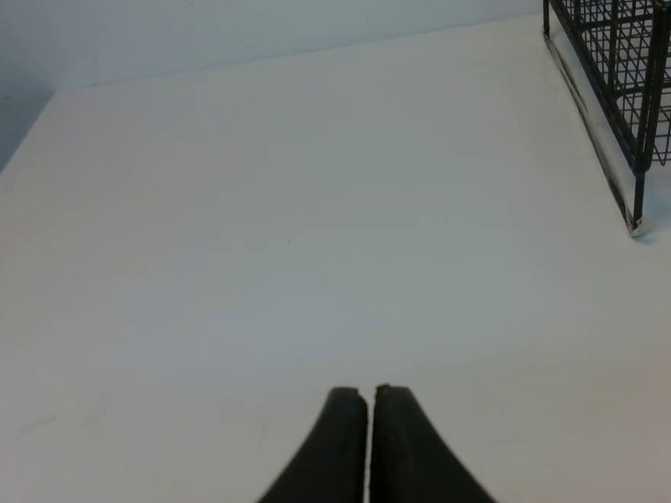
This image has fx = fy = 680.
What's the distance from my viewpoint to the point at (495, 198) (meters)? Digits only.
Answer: 0.392
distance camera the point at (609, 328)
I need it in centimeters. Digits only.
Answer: 30.4
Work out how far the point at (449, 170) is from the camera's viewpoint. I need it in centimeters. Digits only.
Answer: 42.2
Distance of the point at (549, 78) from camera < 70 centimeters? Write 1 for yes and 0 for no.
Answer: 1
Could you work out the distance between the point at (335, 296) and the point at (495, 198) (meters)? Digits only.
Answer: 0.113
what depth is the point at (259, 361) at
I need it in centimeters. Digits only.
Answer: 33.0
